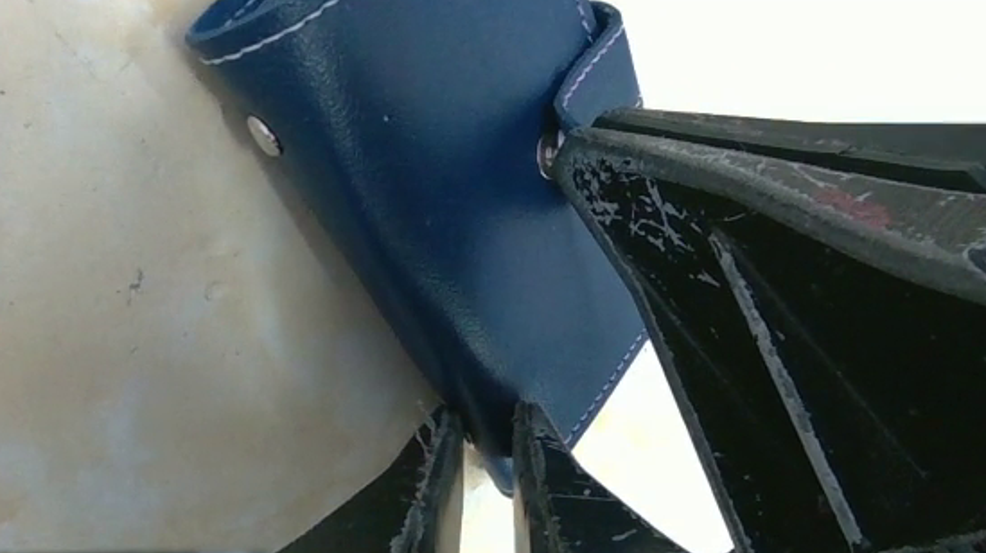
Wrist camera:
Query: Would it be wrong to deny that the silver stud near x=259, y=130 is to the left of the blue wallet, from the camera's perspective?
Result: Yes
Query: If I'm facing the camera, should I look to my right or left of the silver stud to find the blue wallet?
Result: Left
